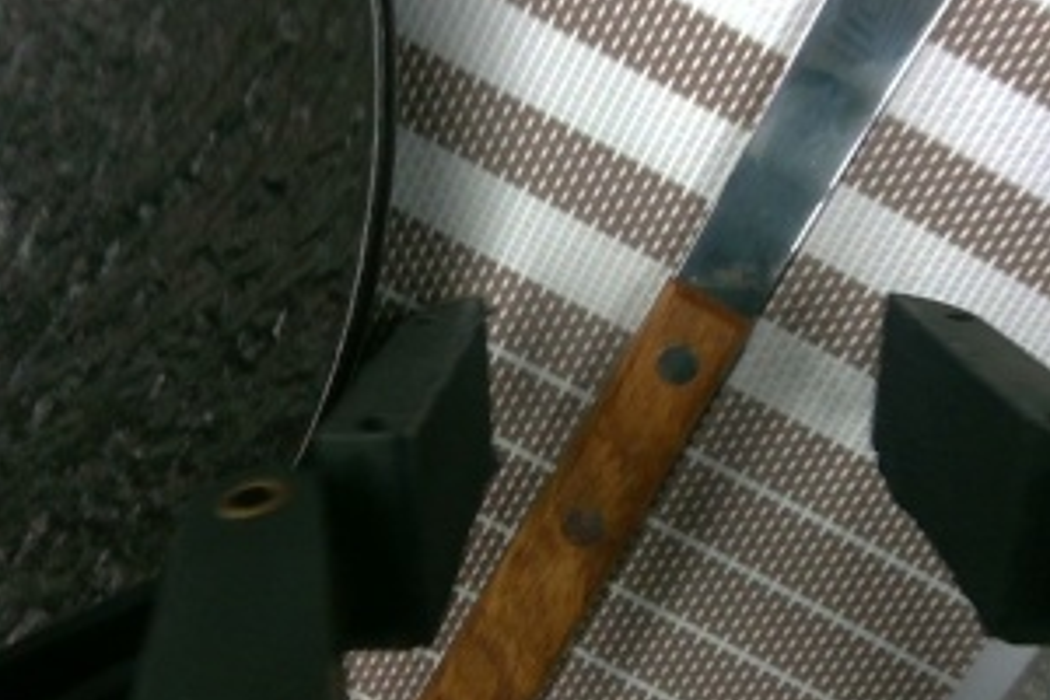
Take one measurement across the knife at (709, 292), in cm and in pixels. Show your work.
Actual size: about 1.3 cm
Edges: (678, 273), (753, 318)
Apparent size = sqrt((753 - 678)^2 + (318 - 273)^2) = 87 px
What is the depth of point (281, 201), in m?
0.104
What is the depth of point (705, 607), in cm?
12.8
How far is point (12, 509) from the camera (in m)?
0.116
